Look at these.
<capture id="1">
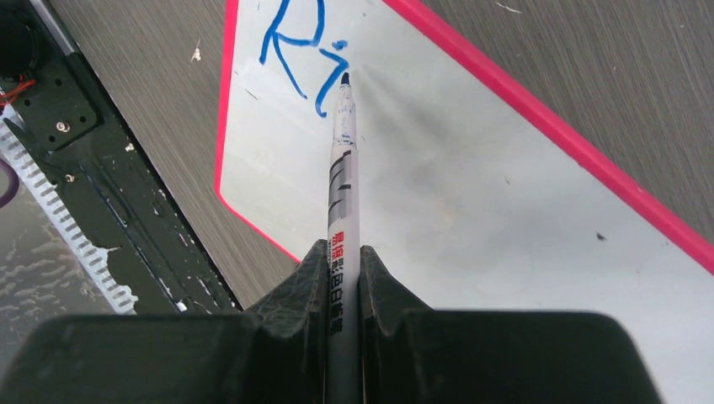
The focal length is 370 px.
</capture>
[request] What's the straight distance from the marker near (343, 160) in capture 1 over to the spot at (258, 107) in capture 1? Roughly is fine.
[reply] Approximately 11 cm
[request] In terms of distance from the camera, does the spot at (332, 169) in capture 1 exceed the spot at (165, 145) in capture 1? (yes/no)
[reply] No
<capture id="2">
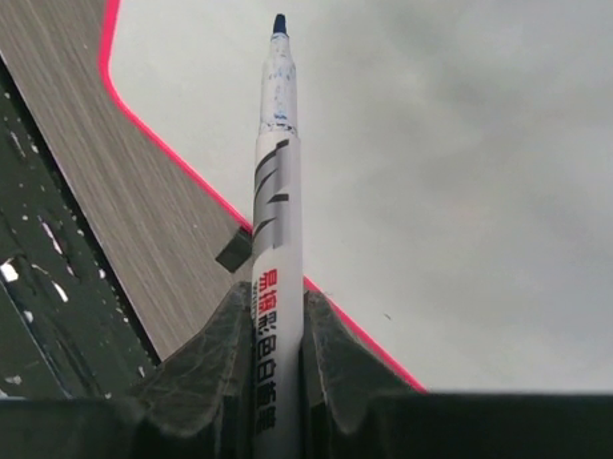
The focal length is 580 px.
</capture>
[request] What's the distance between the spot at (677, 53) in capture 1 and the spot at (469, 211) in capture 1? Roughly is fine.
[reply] Approximately 31 cm
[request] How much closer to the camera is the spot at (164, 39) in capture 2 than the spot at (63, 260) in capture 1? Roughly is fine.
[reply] 16 cm
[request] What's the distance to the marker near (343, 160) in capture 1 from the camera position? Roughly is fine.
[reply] Approximately 12 cm
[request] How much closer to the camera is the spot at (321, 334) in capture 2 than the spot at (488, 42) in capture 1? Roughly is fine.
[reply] 22 cm
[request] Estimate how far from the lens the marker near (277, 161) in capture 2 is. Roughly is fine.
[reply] Approximately 12 cm
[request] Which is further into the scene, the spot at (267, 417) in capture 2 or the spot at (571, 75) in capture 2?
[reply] The spot at (571, 75) in capture 2
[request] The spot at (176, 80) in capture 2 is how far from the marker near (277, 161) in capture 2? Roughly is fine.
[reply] Approximately 15 cm
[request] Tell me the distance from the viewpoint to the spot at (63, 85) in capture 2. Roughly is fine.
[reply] Approximately 32 cm
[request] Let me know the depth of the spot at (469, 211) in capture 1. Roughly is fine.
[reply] Approximately 18 cm
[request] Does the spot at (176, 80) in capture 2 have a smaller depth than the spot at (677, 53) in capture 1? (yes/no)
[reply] Yes
